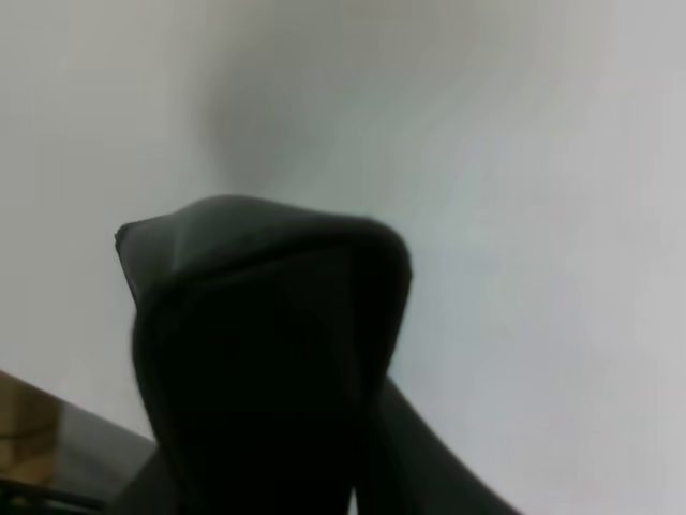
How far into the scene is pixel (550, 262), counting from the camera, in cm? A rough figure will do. 31 cm
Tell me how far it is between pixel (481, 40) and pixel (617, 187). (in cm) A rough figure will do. 9 cm
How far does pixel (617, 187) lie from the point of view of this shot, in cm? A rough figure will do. 29 cm
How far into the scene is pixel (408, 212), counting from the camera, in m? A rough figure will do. 0.33 m
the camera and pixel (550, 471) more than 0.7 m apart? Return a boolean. False
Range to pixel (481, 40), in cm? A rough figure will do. 31 cm
